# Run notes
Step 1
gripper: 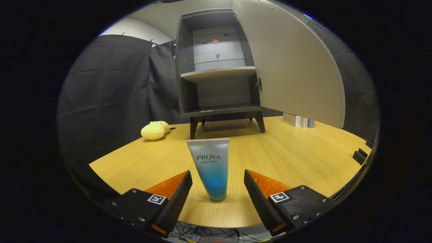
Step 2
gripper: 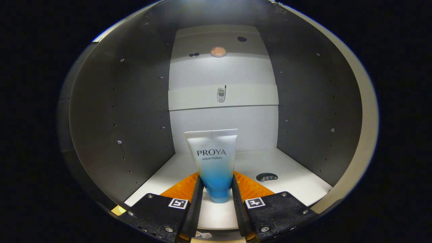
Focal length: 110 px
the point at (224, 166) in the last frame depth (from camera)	10.4 cm.
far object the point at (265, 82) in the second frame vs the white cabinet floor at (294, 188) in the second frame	The point at (265, 82) in the second frame.
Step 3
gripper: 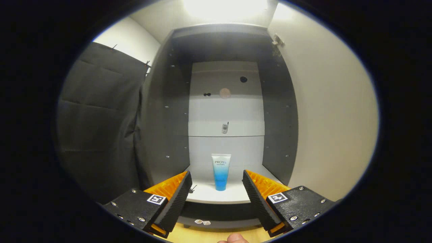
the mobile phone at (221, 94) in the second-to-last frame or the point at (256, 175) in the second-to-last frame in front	The point at (256, 175) in the second-to-last frame.
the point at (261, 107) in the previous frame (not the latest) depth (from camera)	29.7 cm.
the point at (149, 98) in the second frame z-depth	20.9 cm.
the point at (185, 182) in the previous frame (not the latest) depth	10.7 cm.
